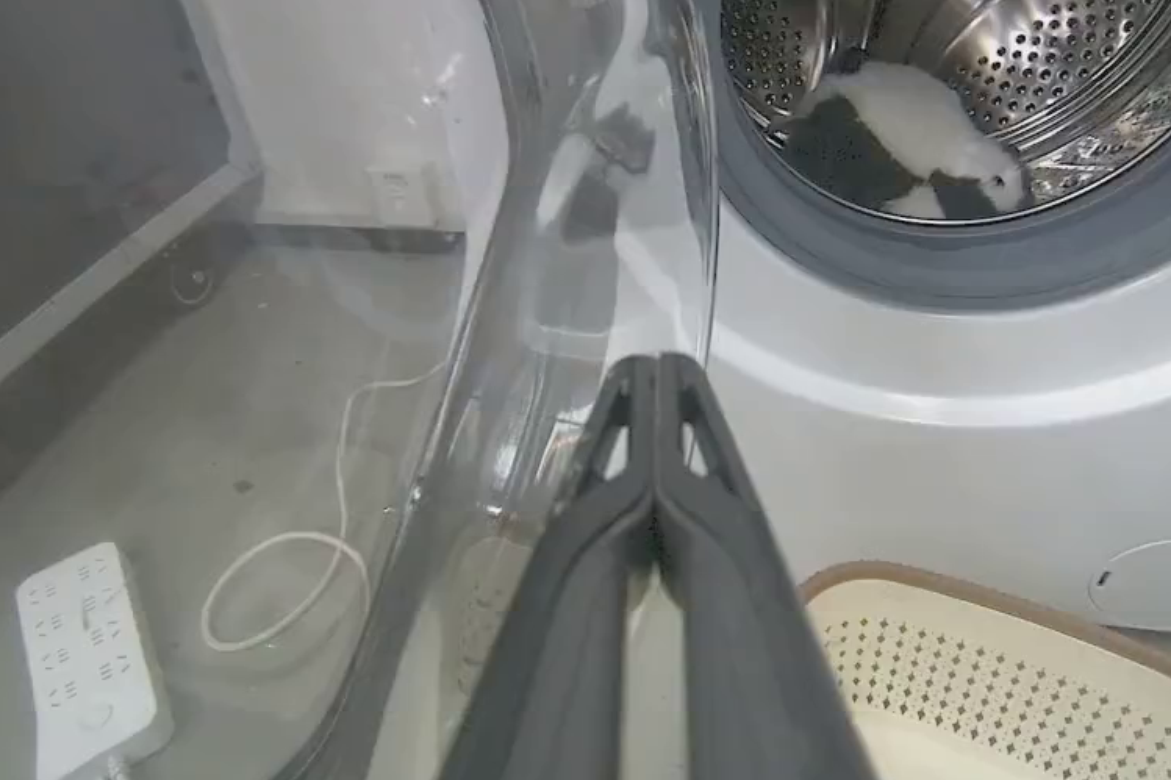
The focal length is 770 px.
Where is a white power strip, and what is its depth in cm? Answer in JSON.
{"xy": [86, 652], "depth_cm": 65.0}
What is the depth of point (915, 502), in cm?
55.4
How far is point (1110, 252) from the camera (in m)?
0.431
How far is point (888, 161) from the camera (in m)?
0.618
